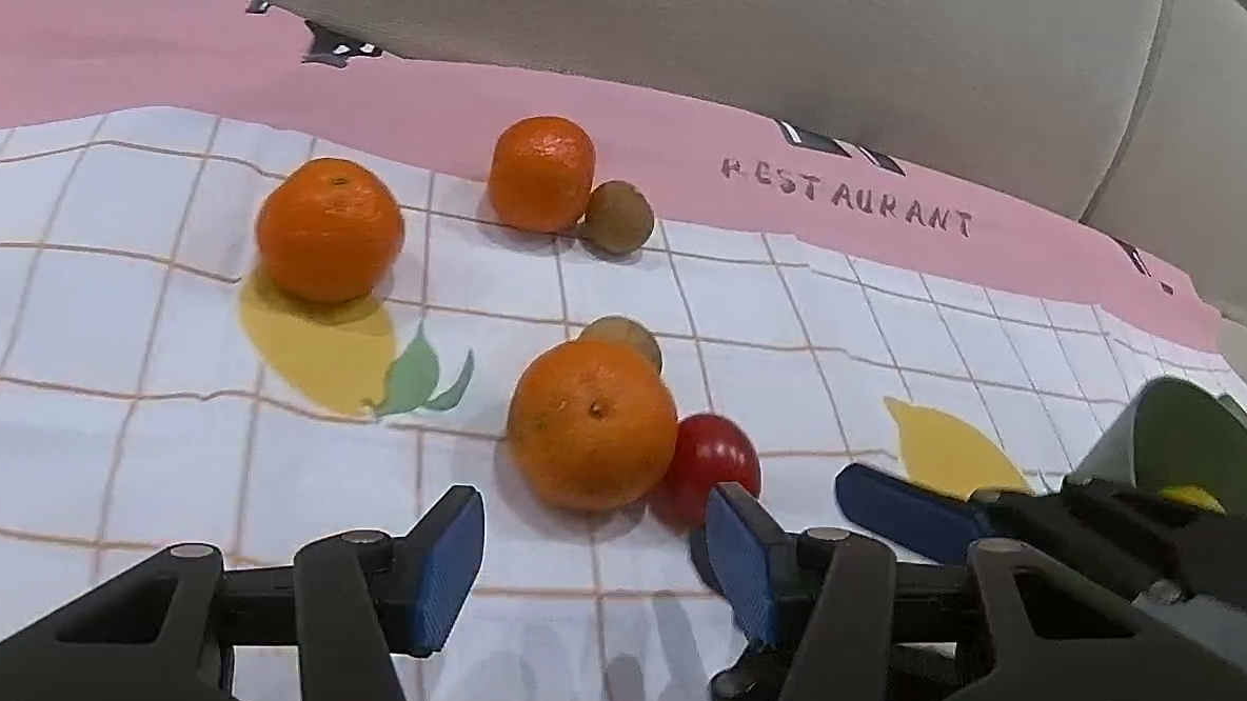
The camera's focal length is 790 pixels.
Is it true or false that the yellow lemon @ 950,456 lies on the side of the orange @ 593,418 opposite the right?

false

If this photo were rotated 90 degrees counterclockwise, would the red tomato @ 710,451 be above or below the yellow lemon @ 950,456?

below

